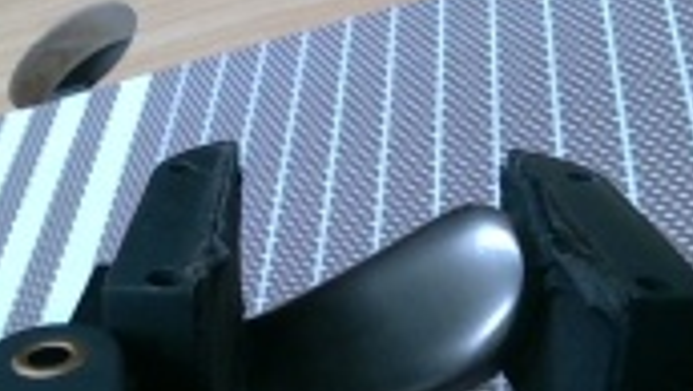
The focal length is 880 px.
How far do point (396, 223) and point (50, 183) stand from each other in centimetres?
11.2

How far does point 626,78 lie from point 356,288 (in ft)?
0.355

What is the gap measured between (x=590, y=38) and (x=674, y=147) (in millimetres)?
37

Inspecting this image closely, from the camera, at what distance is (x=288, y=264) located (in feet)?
0.621

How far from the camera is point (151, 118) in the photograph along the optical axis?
0.244 meters

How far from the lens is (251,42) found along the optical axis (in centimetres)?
24.7

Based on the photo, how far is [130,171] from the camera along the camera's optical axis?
233mm

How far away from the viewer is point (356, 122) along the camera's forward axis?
0.683 feet

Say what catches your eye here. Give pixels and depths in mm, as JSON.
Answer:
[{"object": "rounded handle", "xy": [384, 316], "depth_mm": 97}, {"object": "placemat", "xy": [574, 74], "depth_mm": 191}]

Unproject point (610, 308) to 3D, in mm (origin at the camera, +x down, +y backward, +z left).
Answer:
(10, -77, -23)

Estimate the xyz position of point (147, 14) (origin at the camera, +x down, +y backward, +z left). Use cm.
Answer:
(-5.9, -28.0, 6.5)

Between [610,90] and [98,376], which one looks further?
[610,90]

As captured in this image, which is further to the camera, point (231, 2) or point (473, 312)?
point (231, 2)

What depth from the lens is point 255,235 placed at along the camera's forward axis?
0.199 metres

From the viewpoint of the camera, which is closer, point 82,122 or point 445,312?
point 445,312

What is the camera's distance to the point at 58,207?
0.235m

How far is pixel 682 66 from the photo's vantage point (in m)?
0.180

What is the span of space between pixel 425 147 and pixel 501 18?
0.041 meters
